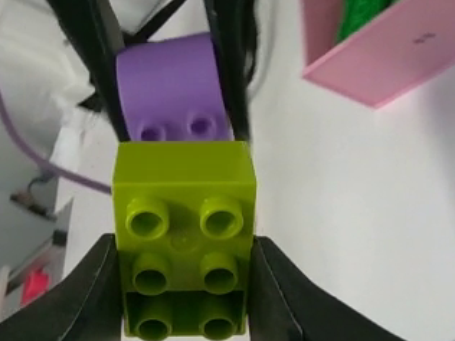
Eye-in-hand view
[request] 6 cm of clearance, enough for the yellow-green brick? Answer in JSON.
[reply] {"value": true}
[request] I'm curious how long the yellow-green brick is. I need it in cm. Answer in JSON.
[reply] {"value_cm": 5}
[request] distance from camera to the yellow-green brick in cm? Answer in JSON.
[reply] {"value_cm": 13}
